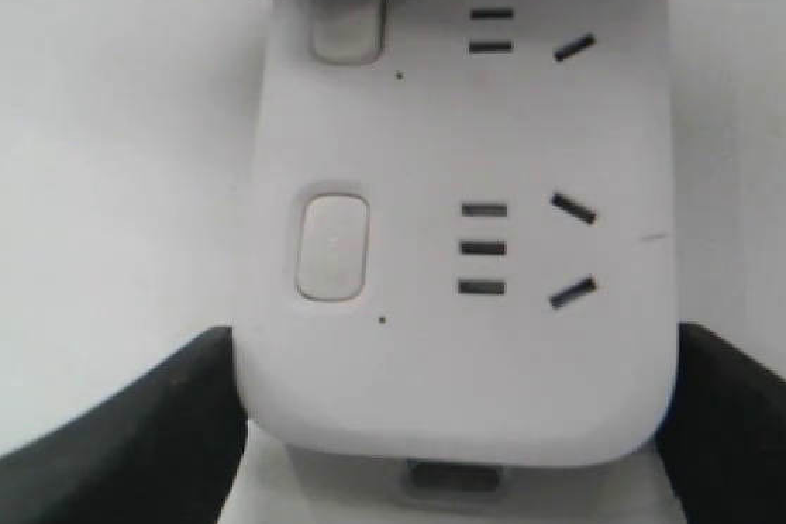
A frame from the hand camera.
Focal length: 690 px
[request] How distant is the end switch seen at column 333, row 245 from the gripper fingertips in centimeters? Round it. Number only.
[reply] 3
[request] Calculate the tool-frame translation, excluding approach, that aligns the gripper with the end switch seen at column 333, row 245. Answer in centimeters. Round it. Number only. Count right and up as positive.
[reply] (-2, 3)
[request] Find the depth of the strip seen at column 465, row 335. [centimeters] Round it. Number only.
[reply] 11
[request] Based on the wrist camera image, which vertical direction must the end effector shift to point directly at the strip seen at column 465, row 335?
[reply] up
